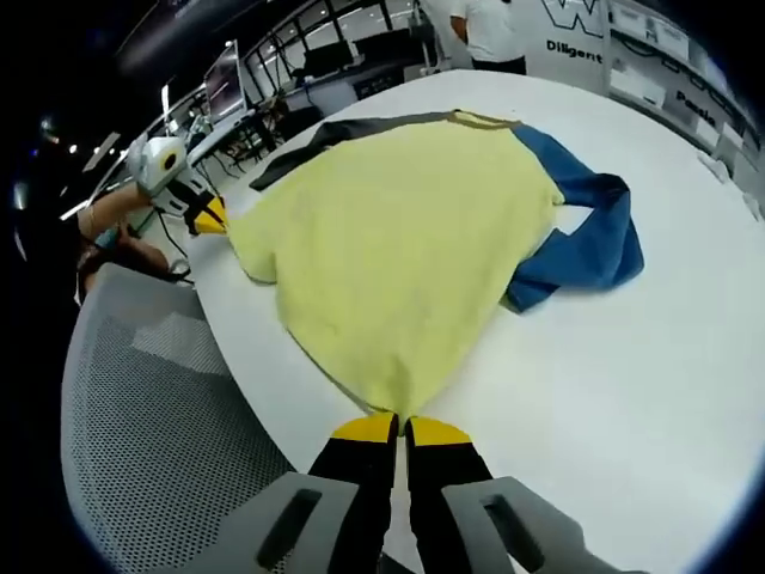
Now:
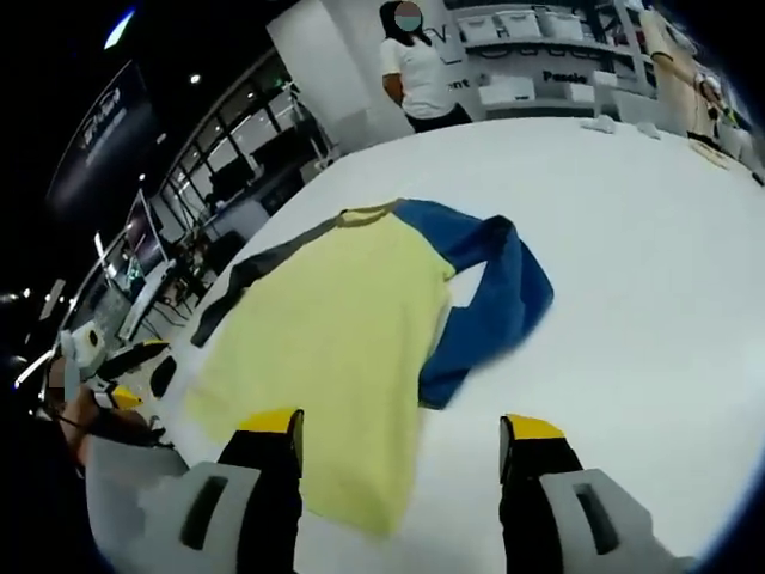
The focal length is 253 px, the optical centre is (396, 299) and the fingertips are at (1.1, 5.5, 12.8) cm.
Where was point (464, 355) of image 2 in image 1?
[557, 274]
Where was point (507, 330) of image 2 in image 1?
[601, 272]
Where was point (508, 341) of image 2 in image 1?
[599, 283]
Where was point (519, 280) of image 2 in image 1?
[623, 236]
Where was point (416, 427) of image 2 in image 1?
[483, 326]
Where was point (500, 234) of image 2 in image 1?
[613, 193]
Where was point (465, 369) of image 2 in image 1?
[555, 286]
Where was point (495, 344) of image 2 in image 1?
[587, 279]
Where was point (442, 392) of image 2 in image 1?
[528, 298]
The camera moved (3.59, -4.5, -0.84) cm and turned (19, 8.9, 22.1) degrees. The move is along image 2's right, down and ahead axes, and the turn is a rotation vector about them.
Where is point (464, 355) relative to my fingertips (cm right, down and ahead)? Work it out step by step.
In image 1: (557, 274)
Lens distortion: too large to triangulate
Estimated depth ≈ 18.3 cm
Right of the camera ≈ 5.1 cm
Down from the camera ≈ 4.2 cm
From the fingertips = (right, down, depth) − fingertips = (5.1, 4.2, 18.3) − (1.1, 5.5, 12.8) = (4.0, -1.3, 5.5) cm
Would closing now pinch that exact spot? no
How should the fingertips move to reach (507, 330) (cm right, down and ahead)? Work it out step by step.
In image 1: (601, 272)
Lens distortion: too large to triangulate
Estimated depth ≈ 18.1 cm
Right of the camera ≈ 8.6 cm
Down from the camera ≈ 2.4 cm
From the fingertips = (right, down, depth) − fingertips = (8.6, 2.4, 18.1) − (1.1, 5.5, 12.8) = (7.5, -3.1, 5.3) cm
Would closing now pinch that exact spot? no
